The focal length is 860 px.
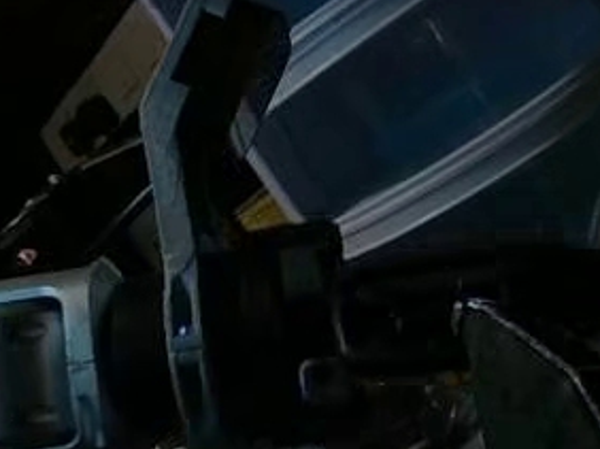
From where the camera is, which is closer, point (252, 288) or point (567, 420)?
point (567, 420)

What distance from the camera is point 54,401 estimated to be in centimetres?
25.3

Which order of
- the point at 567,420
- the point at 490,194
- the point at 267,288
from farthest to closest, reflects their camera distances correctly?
the point at 490,194 → the point at 267,288 → the point at 567,420

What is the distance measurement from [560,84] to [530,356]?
1.340 feet

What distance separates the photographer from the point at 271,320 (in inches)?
9.15

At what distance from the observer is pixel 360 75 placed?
1.653ft

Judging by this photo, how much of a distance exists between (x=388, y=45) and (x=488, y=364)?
0.403 meters

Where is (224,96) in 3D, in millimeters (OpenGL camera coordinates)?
(-22, 38, -253)

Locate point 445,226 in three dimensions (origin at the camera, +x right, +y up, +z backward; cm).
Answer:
(8.1, 0.0, -50.1)

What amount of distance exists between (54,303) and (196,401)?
56 mm

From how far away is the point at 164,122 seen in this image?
0.806ft

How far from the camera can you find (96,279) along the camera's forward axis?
0.257 meters

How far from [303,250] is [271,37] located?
0.069 meters

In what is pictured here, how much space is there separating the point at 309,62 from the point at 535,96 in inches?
4.90

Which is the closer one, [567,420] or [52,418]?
[567,420]

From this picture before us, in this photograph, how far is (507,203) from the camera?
0.493 metres

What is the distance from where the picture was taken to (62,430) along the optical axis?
25.2 cm

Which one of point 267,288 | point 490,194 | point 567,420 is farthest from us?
point 490,194

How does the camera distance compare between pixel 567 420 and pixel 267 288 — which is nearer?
pixel 567 420

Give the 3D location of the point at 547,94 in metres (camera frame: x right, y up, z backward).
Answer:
(0.129, 0.069, -0.475)

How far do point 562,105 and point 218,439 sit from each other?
12.19 inches

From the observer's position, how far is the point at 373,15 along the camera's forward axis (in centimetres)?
48.2

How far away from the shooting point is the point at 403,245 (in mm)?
517
